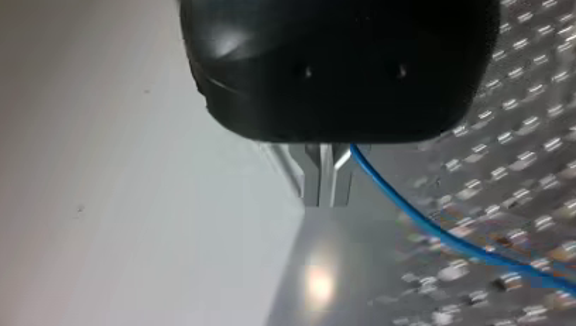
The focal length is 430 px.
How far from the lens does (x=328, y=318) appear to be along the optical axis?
0.19 meters

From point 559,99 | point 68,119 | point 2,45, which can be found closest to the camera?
point 559,99

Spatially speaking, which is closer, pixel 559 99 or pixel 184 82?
pixel 559 99

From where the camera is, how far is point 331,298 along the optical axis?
195 mm

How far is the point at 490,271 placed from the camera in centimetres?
18.0

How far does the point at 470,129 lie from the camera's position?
21.4 cm

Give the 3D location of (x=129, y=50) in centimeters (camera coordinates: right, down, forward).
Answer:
(-12.2, -8.7, 33.7)

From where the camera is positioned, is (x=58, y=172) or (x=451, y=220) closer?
(x=451, y=220)

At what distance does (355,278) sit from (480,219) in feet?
0.20

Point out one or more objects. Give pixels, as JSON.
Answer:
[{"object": "blue cable", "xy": [455, 239]}]

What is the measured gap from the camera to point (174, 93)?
0.30m

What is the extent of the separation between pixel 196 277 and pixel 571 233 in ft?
0.57

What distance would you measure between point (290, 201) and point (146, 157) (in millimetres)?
107

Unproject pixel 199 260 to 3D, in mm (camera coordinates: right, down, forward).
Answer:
(-47, 52, 228)

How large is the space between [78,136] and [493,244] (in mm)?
272

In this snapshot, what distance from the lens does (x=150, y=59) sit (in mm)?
323

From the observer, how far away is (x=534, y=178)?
19.3 cm

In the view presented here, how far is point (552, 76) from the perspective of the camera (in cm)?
21.5
